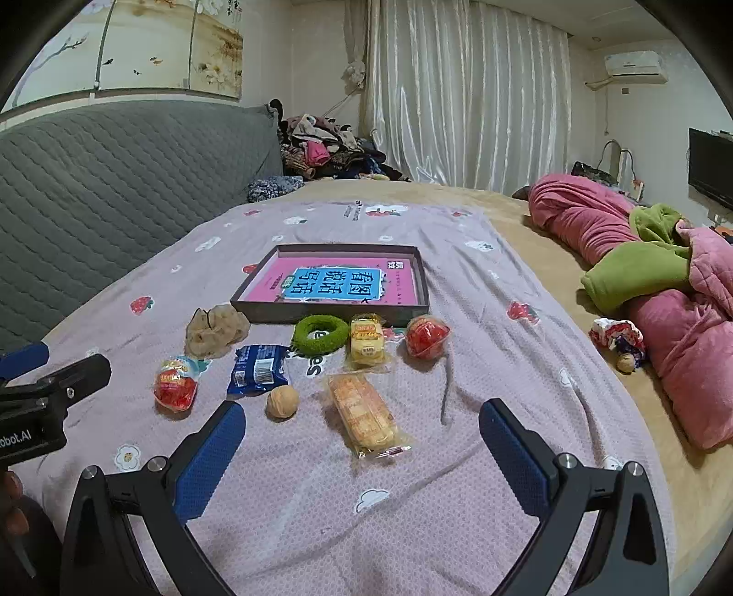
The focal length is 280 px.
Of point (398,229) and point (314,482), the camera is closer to point (314,482).
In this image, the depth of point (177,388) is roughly 24.2 cm.
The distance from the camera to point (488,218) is 90.1 cm.
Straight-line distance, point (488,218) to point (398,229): 43.4 cm.
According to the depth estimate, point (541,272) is 55.7 cm from the camera.
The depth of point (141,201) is 61.6 cm.
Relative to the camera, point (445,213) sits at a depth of 86.4 cm.
